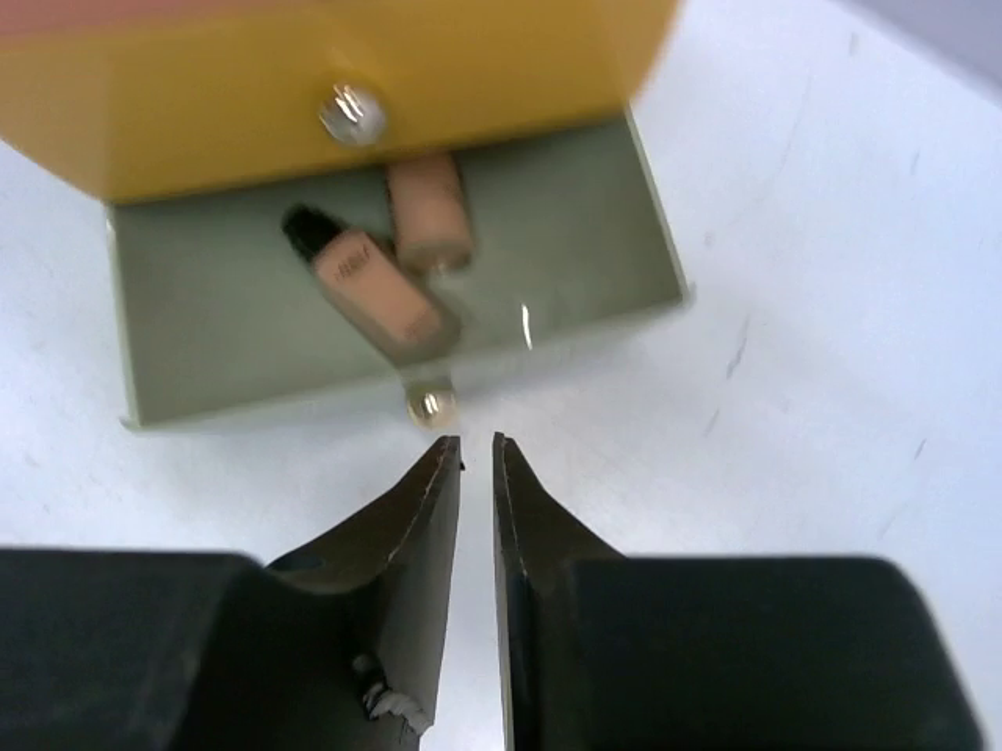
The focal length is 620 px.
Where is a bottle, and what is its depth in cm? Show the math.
Position in the image: (364, 296)
Opposite edges: (288, 213), (442, 356)
Size in pixels = sqrt((442 - 288)^2 + (356 - 213)^2) = 210 px
Real size: about 10.2 cm
Depth = focal length * real size / size in pixels = 620 * 10.2 / 210 = 30.1 cm
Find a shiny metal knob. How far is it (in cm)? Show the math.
Position in the image: (353, 116)
Opposite edges: (328, 99), (381, 135)
Size in pixels = sqrt((381 - 328)^2 + (135 - 99)^2) = 64 px
Real size: about 2.4 cm
Depth = focal length * real size / size in pixels = 620 * 2.4 / 64 = 23.2 cm
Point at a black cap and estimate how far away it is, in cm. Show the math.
Position in the image: (307, 227)
Opposite edges: (291, 244), (324, 213)
Size in pixels = sqrt((324 - 291)^2 + (244 - 213)^2) = 45 px
Real size: about 2.2 cm
Depth = focal length * real size / size in pixels = 620 * 2.2 / 45 = 30.3 cm
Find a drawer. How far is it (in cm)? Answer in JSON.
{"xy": [190, 269], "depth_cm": 26.4}
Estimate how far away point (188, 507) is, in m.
0.31
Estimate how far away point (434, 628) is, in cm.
10.3
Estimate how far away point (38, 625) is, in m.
0.03
